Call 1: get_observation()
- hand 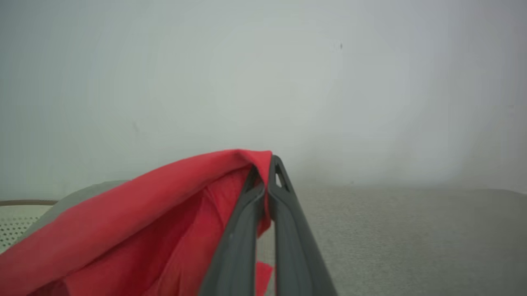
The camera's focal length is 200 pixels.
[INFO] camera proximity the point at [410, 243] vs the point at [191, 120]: the point at [410, 243]
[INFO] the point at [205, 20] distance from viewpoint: 341 mm
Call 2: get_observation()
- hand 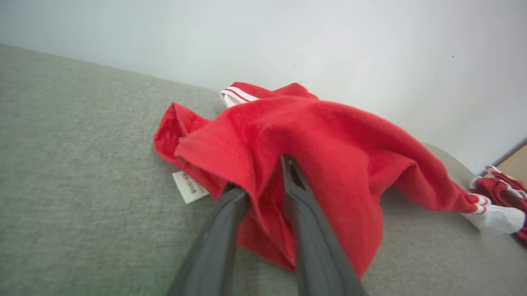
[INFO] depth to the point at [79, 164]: 105 mm
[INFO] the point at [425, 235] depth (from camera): 174 mm
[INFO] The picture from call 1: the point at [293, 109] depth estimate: 438 mm
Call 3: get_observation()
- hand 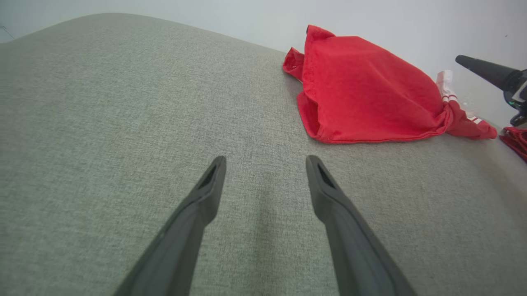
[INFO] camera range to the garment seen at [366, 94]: 227 mm
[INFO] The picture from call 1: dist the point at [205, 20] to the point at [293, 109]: 236 mm
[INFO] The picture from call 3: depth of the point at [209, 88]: 212 mm
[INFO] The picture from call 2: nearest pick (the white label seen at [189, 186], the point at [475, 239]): the white label seen at [189, 186]
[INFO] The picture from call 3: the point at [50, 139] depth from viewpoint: 135 mm
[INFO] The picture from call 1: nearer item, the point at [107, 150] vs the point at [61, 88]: the point at [61, 88]
